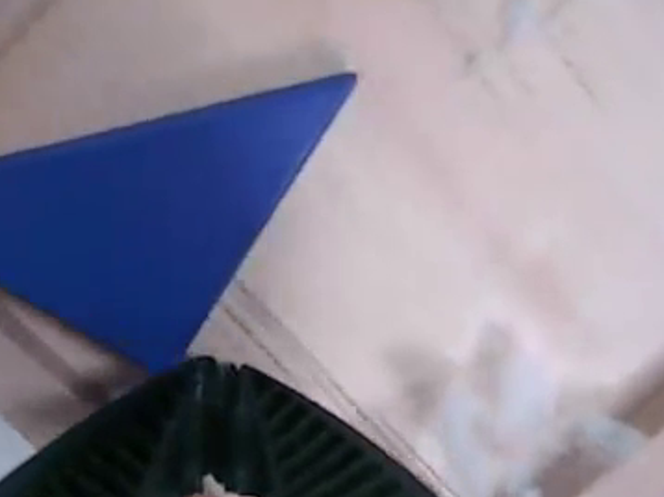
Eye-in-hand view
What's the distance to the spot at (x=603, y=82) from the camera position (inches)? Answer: 4.8 in.
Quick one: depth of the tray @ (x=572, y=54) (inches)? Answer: 4.7 in.
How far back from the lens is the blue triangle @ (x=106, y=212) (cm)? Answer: 11.6 cm.
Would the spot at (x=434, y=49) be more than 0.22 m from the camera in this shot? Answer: Nope.
